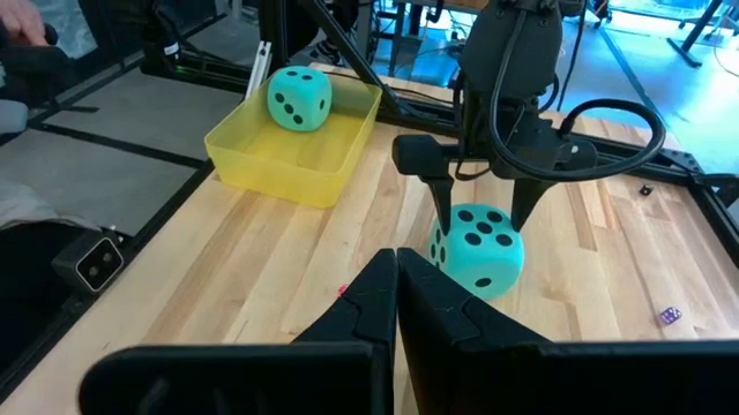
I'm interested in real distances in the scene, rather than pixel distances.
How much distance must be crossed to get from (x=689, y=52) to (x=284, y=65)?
178.76 inches

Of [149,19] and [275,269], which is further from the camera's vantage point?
[149,19]

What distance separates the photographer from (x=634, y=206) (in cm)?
56.7

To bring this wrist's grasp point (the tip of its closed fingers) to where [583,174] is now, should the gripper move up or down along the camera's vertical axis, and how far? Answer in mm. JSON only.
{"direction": "up", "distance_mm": 42}

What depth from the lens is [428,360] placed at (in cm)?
7.3

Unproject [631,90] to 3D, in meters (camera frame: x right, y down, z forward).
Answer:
(2.042, -0.898, 2.869)

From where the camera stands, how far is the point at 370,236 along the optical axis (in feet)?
1.562

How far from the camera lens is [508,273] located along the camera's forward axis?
0.379 meters

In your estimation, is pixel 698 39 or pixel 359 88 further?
pixel 698 39

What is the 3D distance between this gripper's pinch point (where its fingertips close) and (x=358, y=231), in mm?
372

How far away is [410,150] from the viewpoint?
0.333m

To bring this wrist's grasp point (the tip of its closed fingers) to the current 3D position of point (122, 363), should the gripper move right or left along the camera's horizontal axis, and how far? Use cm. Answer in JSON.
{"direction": "left", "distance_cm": 3.2}

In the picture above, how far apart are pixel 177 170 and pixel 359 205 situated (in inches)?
65.80

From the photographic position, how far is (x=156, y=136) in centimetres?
207.2

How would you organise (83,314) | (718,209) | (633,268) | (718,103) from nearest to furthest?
(83,314) → (633,268) → (718,209) → (718,103)

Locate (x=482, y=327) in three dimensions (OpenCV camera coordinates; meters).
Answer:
(0.019, 0.020, 0.062)

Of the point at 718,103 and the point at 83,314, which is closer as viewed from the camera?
the point at 83,314

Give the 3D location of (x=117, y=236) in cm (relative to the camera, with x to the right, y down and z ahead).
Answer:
(-26.6, 3.3, 39.6)

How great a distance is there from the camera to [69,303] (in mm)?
366

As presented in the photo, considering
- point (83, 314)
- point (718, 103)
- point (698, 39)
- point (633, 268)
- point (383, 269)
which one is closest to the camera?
point (383, 269)

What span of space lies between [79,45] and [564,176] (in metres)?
2.963

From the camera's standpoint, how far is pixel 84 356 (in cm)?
33.6

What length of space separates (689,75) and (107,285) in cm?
437.7

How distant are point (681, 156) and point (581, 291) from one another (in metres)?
0.401

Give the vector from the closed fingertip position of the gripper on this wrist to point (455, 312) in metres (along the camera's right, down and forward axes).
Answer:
(0.005, 0.001, -0.042)

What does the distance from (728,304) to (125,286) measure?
2.269ft

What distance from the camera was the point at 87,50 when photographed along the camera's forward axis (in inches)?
92.88
